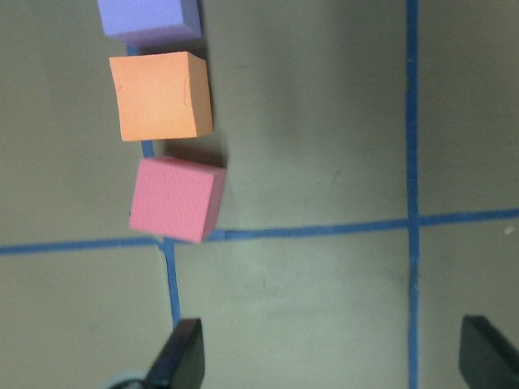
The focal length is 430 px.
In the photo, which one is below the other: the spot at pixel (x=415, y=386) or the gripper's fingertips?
In the photo, the spot at pixel (x=415, y=386) is below the gripper's fingertips.
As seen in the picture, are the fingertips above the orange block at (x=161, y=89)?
No.
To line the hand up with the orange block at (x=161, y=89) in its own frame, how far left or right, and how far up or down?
The gripper should go 11.9 cm left and 9.9 cm up.
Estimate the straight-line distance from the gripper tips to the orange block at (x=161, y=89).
That's about 23.9 cm.
